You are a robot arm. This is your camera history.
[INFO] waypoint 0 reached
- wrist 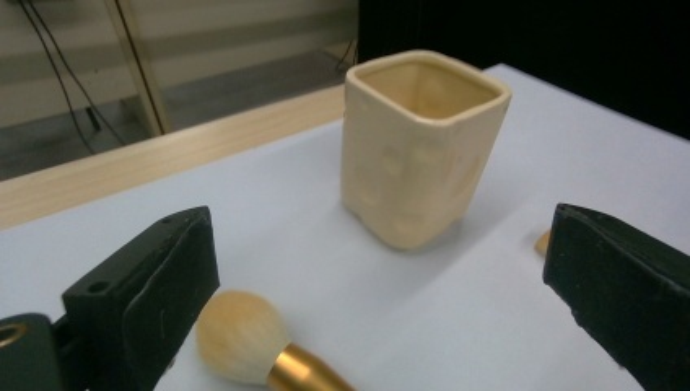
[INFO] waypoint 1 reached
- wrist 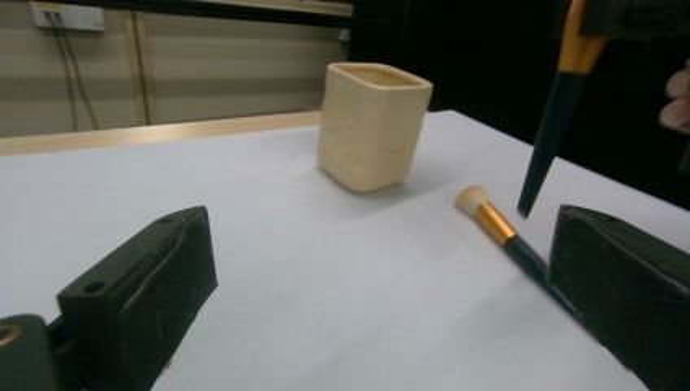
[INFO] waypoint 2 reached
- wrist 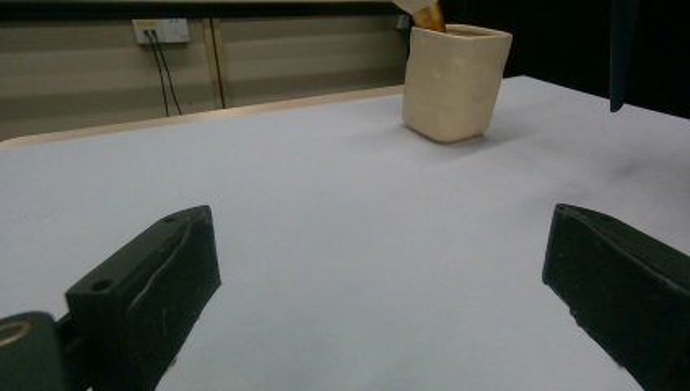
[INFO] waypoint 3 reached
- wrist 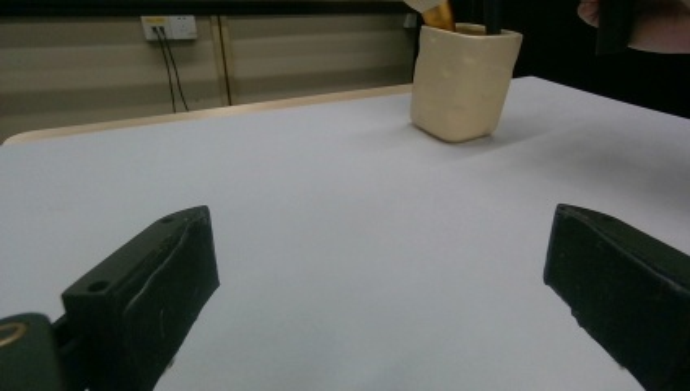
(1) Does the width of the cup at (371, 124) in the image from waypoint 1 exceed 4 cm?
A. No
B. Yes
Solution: B
